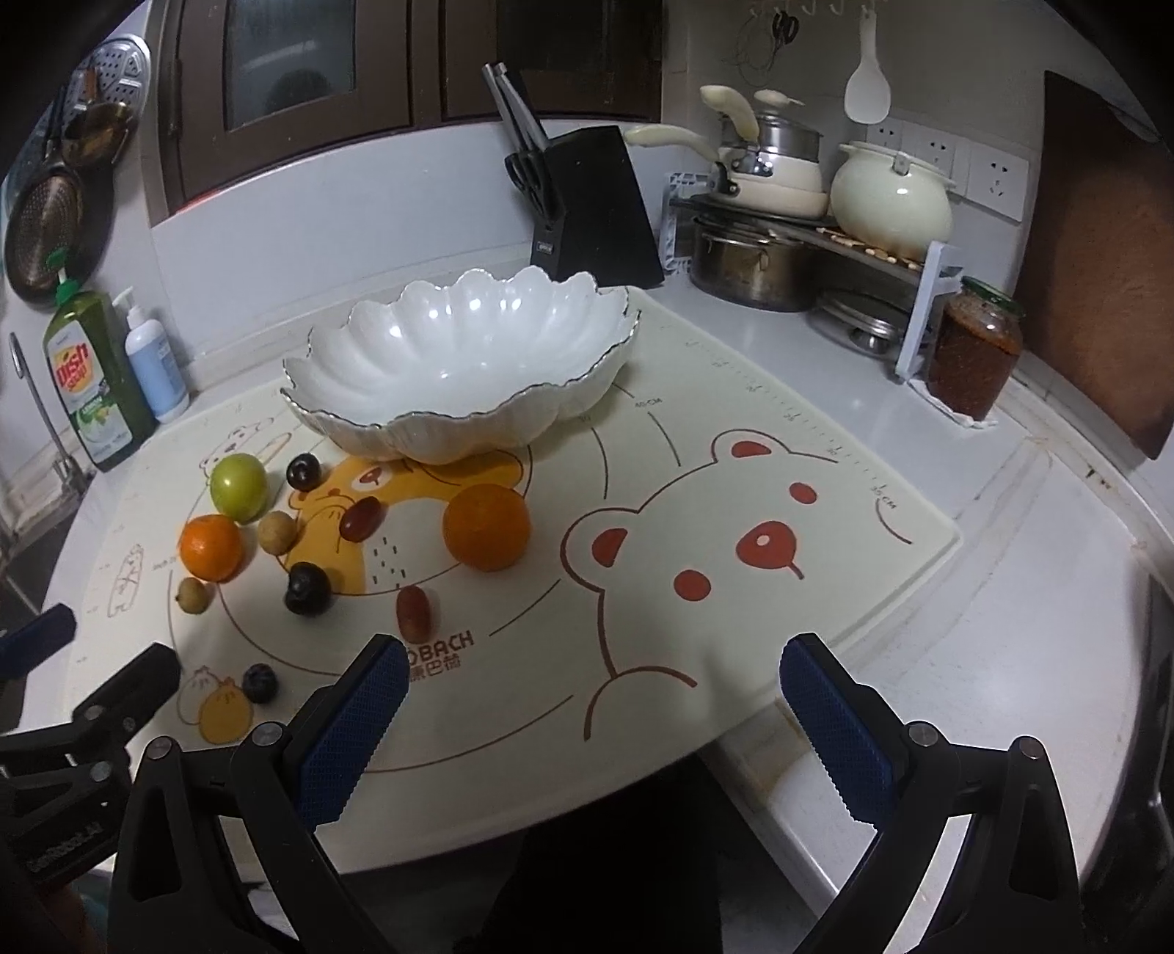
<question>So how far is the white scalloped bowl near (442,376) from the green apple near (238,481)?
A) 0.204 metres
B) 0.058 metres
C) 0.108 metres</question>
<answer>A)</answer>
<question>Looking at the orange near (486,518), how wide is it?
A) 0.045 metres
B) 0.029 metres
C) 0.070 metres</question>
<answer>A)</answer>
